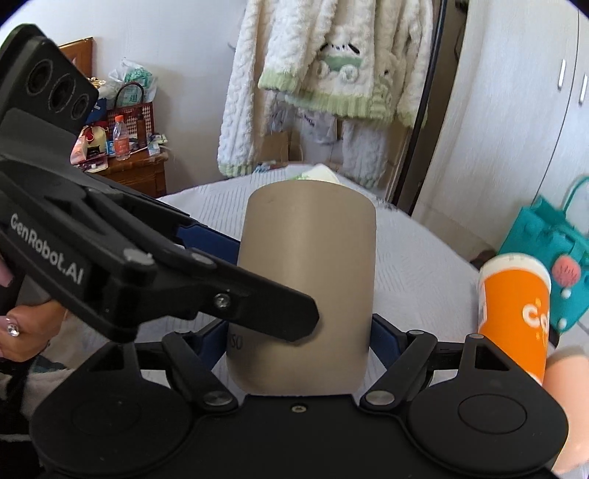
| depth of the spot at (x=325, y=271) | 104 mm |
| depth of the spot at (x=286, y=355) | 98 mm |
| depth of the spot at (x=388, y=119) | 688 mm |
| depth of the spot at (x=108, y=90) | 758 mm |
